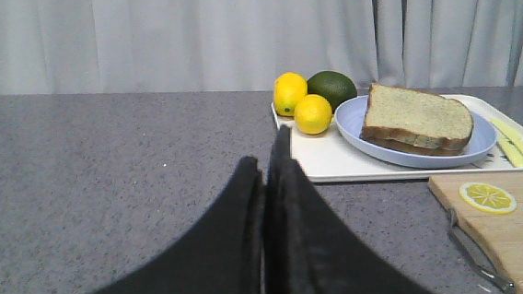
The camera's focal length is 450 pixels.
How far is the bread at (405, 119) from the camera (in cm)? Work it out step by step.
True span ≈ 13.7 cm
Edge pixels: (367, 111), (470, 133)
Span in the image = √((470 − 367)² + (133 − 111)²) = 105 px
Distance from the camera = focal length × true span / span in the image = 450 × 13.7 / 105 = 58.7 cm
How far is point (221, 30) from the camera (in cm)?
83.6
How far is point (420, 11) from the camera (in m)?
0.860
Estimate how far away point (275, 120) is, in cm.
72.1
